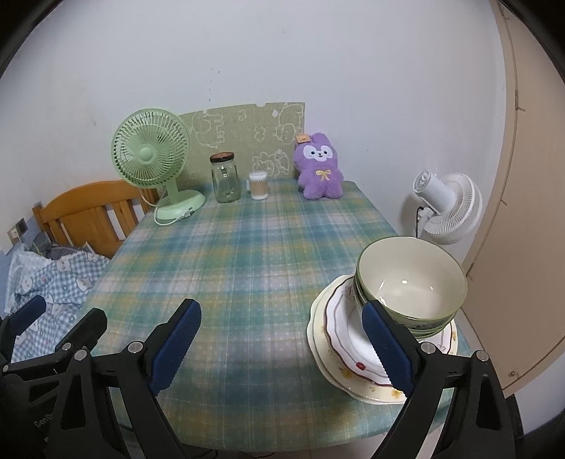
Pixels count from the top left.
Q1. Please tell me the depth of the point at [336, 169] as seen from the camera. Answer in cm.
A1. The depth is 61.3 centimetres.

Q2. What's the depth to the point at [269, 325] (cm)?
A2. It's roughly 29.9 centimetres from the lens.

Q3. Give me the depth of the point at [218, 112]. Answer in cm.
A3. About 58.9 centimetres.

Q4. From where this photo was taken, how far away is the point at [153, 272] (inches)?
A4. About 15.5 inches from the camera.

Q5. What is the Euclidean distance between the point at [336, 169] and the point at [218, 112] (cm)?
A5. 41.7 centimetres or so.

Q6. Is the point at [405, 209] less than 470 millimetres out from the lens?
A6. no

